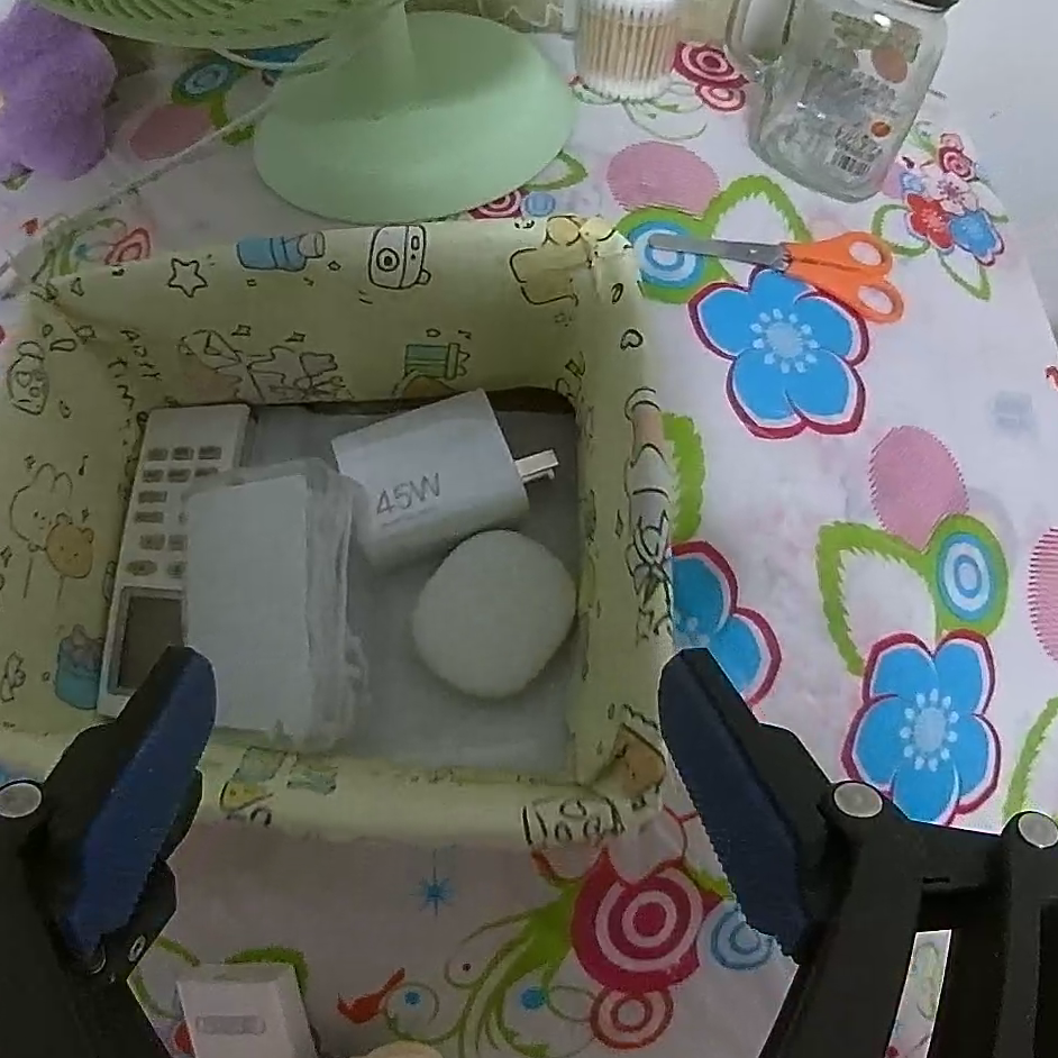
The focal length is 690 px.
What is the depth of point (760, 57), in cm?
27.9
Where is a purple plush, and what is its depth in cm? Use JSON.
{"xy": [25, 80], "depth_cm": 29.9}
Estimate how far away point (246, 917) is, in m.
0.208
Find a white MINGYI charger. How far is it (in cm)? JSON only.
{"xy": [437, 471], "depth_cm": 22.5}
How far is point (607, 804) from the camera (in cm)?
12.7
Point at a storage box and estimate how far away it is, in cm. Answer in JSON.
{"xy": [474, 303], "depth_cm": 20.1}
